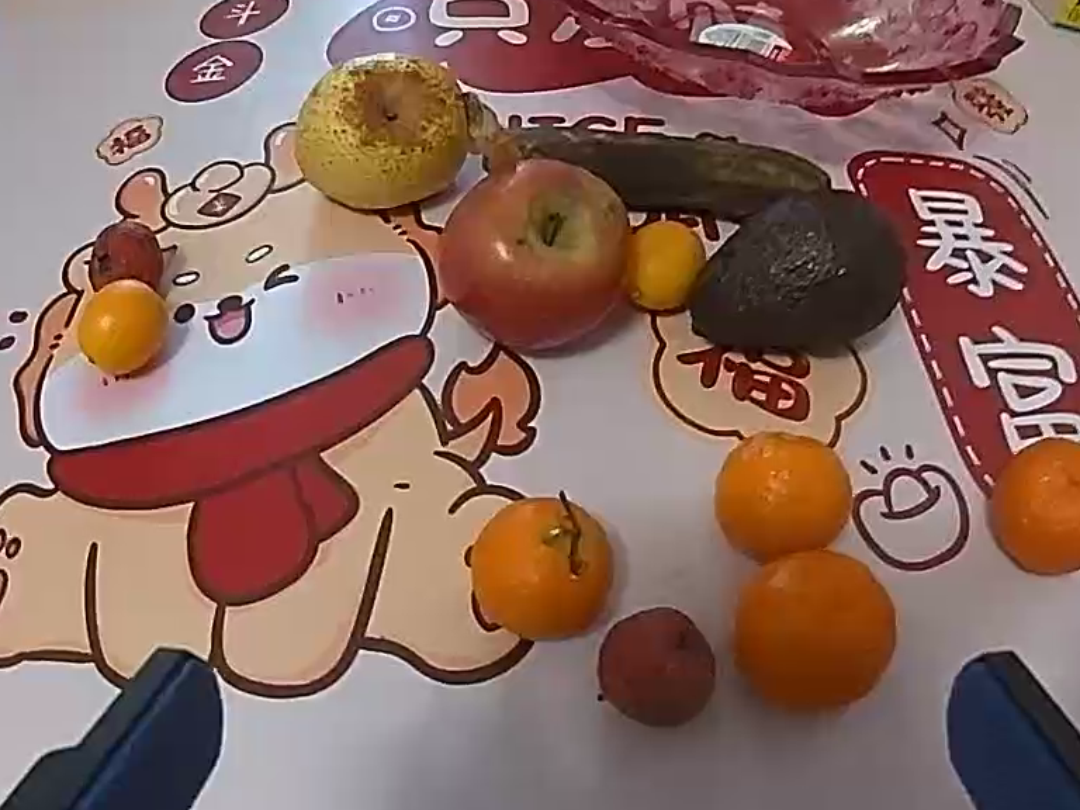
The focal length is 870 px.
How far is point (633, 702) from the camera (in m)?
0.214
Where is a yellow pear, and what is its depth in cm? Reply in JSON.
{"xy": [380, 124], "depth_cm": 31.2}
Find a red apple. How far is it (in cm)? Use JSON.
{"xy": [536, 238], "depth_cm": 27.0}
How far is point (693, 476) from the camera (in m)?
0.280
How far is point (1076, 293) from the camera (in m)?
0.345
